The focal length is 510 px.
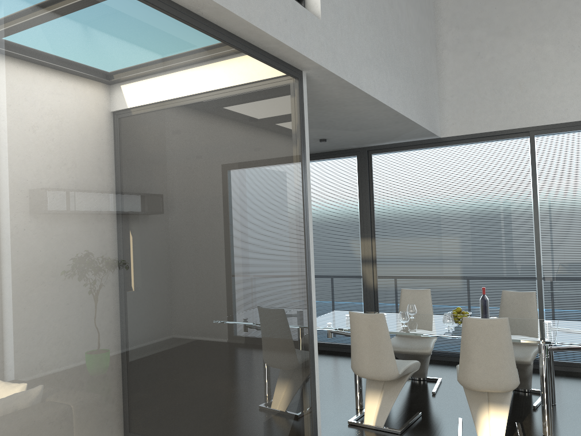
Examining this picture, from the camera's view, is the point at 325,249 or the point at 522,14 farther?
the point at 325,249

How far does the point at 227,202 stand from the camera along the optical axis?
257cm

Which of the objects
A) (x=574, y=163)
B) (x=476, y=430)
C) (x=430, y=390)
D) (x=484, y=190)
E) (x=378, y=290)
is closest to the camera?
(x=476, y=430)

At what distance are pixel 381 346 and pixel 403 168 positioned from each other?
2.95 m

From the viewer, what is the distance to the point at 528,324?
4490mm

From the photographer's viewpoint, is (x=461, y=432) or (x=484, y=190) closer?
(x=461, y=432)

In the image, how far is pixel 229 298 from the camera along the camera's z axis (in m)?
2.55

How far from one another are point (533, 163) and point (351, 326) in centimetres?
304

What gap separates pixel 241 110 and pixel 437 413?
3260 millimetres

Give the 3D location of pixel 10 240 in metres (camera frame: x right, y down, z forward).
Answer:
(-0.86, 0.07, 1.58)

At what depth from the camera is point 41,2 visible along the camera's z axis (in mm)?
1708

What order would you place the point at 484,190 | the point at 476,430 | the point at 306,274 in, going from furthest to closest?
the point at 484,190 > the point at 476,430 > the point at 306,274

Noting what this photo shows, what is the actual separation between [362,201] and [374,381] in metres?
2.79

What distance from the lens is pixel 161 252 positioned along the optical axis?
7.04 ft

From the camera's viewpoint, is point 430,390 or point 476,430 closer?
point 476,430

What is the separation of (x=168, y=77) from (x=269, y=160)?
2.86ft

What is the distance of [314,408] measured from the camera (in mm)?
3274

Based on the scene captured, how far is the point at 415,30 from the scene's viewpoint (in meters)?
5.36

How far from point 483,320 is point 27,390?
3.07 metres

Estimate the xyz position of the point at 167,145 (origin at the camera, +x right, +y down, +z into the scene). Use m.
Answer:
(-0.53, -0.31, 2.21)

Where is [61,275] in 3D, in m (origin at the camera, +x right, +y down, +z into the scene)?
(-0.77, 0.20, 1.72)

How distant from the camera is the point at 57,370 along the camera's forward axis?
1.69 metres

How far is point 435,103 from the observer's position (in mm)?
6012
